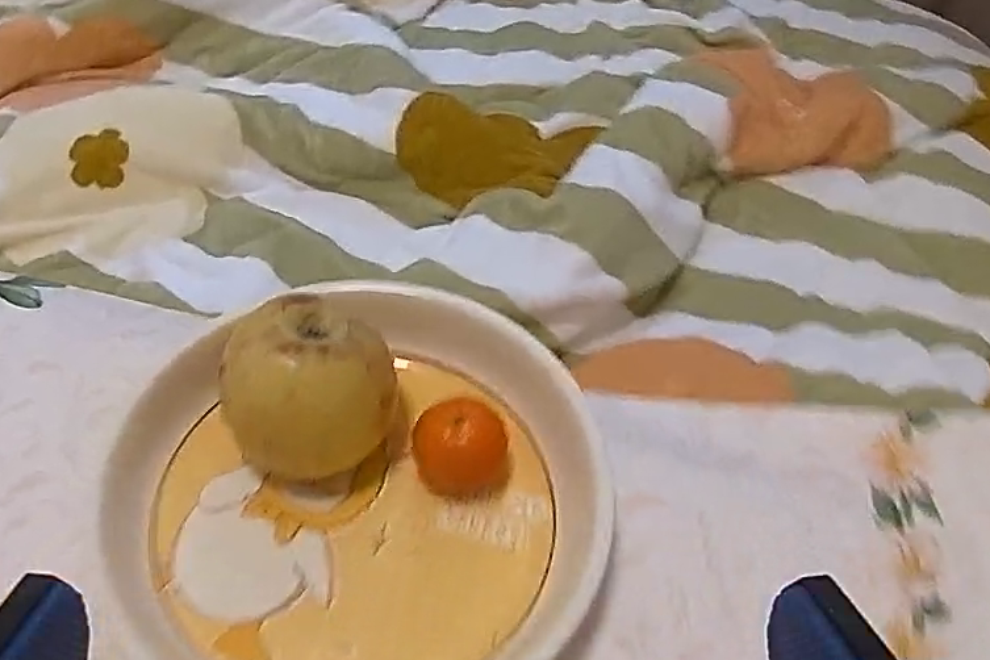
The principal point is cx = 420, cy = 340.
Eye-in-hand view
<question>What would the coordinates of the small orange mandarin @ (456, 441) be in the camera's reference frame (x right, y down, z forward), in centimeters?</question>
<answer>(1.2, 3.2, 30.8)</answer>
